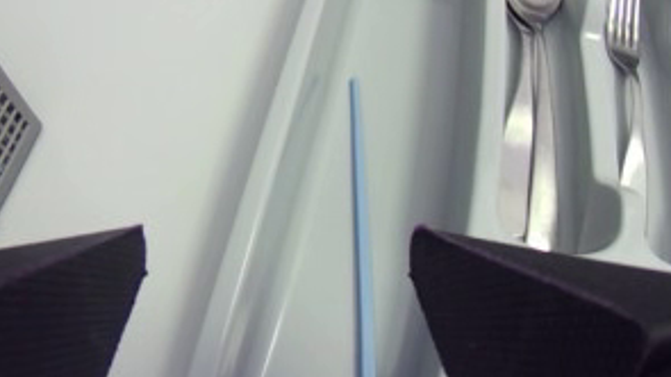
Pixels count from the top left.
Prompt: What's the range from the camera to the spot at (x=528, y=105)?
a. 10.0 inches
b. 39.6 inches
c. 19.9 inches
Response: a.

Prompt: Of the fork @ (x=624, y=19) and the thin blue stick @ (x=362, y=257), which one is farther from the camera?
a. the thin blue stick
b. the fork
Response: b.

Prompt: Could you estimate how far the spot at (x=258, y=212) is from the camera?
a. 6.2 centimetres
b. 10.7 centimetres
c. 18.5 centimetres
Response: c.

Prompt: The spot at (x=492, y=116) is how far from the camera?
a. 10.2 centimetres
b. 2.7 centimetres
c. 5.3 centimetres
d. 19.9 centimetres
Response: d.

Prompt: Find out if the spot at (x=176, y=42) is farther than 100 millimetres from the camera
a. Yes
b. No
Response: a.

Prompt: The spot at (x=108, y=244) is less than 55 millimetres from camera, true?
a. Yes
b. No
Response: b.

